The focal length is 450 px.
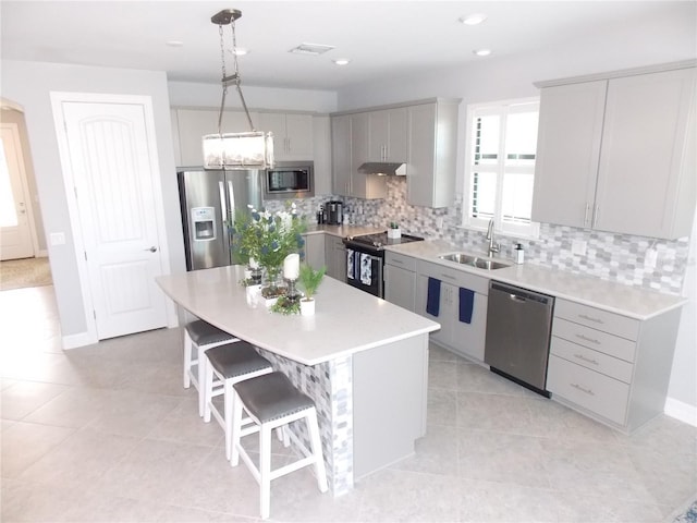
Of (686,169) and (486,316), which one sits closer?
(686,169)

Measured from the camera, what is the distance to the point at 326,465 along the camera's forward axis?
103 inches

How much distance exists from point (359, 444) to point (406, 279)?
7.59 feet

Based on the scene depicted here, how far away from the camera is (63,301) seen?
4.54 metres

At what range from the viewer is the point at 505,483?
2.67m

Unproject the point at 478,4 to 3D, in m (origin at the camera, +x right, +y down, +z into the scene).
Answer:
(0.76, -1.50, 2.64)

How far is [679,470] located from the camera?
2773 mm

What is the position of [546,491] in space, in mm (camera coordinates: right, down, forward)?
(1138, 1326, 2596)

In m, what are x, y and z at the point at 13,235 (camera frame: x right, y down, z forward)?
(-6.27, -0.48, 8.44)

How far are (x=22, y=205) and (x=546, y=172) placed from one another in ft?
29.9

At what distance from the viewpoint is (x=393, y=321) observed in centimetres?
272

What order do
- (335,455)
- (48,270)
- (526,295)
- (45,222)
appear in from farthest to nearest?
(48,270) > (45,222) > (526,295) > (335,455)

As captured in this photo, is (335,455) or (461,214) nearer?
(335,455)

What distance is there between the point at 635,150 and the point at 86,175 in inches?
185

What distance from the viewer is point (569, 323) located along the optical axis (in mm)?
3252

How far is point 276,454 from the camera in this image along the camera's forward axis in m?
2.97

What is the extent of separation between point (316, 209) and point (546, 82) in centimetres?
367

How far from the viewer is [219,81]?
5262 mm

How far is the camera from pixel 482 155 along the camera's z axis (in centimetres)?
455

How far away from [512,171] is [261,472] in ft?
11.1

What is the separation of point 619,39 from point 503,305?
212 cm

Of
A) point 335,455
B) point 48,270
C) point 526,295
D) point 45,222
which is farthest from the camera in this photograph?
point 48,270

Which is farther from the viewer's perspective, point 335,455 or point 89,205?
point 89,205
